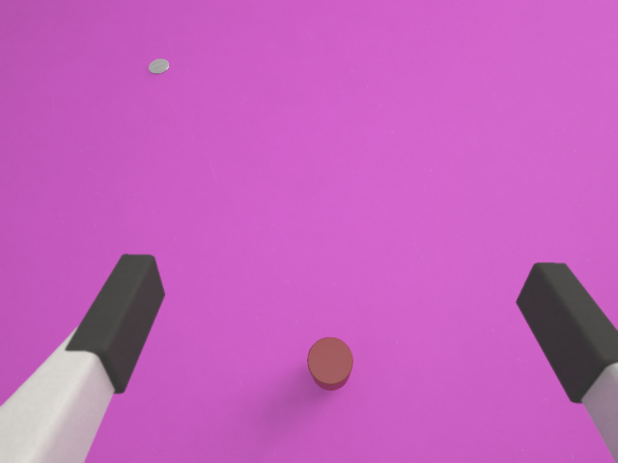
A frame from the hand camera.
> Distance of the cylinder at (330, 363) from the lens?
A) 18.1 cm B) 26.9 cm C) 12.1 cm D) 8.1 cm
B
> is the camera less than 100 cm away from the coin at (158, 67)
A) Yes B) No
A
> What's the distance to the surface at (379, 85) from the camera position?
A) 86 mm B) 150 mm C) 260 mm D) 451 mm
D
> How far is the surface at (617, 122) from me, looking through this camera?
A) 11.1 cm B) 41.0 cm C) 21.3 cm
B
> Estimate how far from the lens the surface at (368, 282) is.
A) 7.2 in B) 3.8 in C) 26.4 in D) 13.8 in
D
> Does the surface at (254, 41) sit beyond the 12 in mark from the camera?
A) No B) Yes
B
